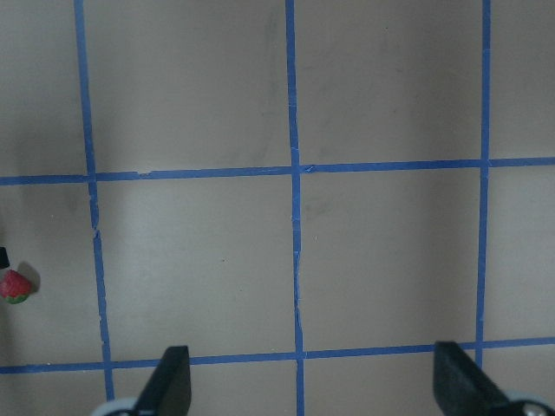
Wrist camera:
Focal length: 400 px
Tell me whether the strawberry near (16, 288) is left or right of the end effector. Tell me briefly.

Left, that's it.

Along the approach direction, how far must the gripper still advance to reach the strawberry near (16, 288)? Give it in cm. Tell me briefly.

That'd be 30.3 cm.

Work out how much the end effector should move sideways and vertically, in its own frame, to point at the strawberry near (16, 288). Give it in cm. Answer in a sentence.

It's 32.5 cm to the left and 6.7 cm down in the gripper's frame.

